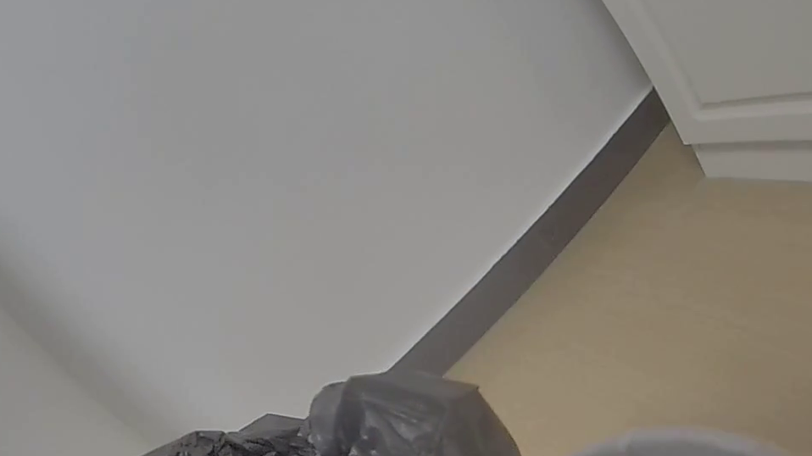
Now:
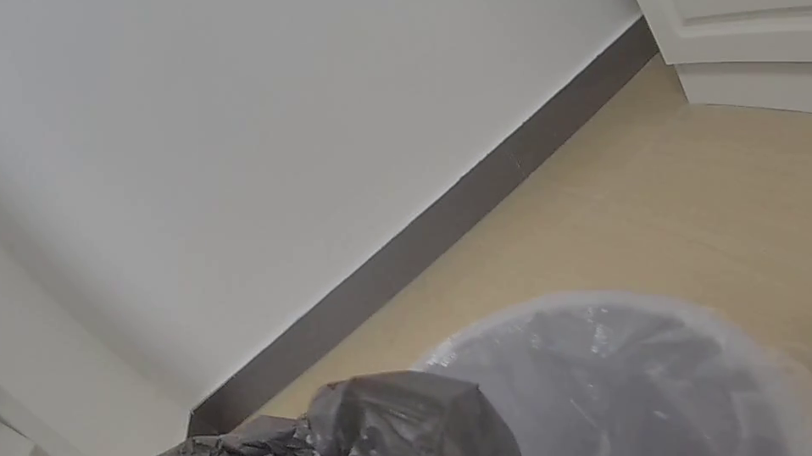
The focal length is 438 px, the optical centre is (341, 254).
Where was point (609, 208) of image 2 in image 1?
[640, 291]
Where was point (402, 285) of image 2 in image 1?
[441, 372]
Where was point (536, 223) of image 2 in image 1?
[570, 307]
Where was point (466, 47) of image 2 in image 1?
[492, 139]
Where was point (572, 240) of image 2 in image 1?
[608, 325]
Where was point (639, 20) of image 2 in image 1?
[652, 96]
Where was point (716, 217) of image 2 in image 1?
[744, 298]
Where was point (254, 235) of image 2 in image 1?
[298, 333]
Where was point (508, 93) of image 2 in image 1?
[533, 180]
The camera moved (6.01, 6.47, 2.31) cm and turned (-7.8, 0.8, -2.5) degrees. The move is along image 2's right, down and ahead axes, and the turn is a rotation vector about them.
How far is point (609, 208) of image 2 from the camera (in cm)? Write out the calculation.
Same point in image 1: (640, 291)
Lens distortion: too large to triangulate
Depth by eye ~ 59.6 cm
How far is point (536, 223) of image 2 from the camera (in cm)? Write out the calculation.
Same point in image 1: (570, 307)
Lens distortion: too large to triangulate
Depth by eye ~ 69.9 cm
